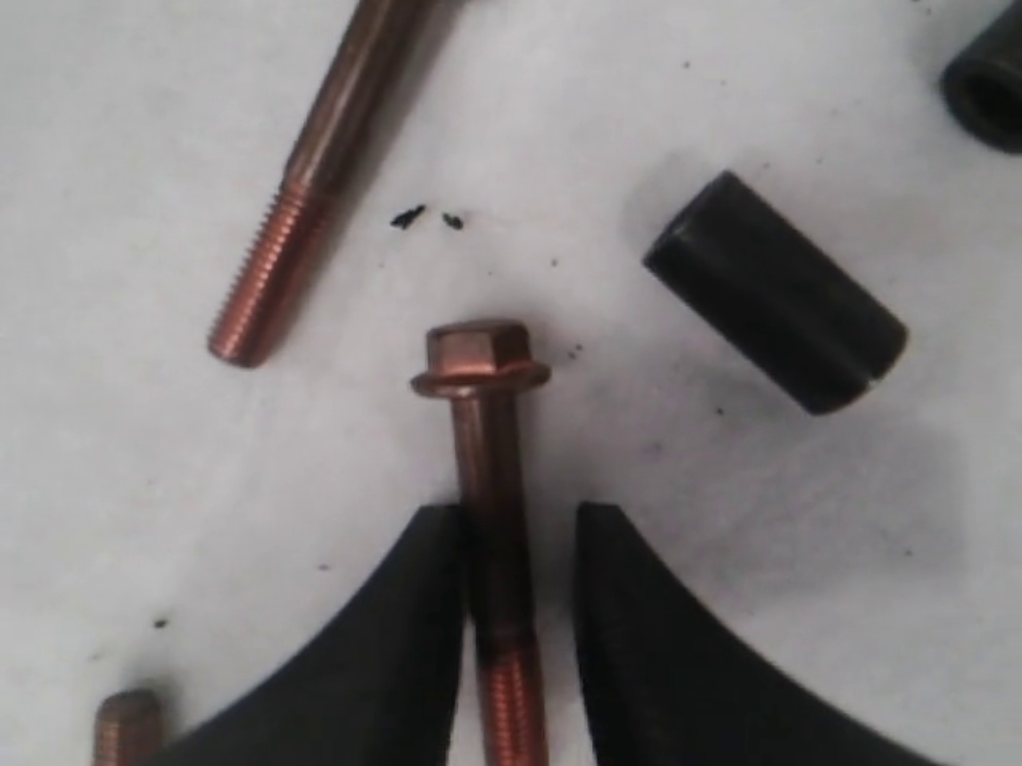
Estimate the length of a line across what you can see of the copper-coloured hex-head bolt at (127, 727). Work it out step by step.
Actual size ≈ 1.0 cm
Endpoints: (95, 727), (162, 727)
Size in pixels = 162 - 95 = 67 px
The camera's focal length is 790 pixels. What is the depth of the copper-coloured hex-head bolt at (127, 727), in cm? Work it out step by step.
Depth = focal length · actual size / size in pixels = 790 · 1.0 / 67 = 11.8 cm
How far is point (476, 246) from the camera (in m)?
0.12
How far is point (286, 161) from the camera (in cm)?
12.3
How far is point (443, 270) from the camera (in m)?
0.12
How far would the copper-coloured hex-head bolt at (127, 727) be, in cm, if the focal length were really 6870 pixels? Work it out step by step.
Depth = focal length · actual size / size in pixels = 6870 · 1.0 / 67 = 102.5 cm
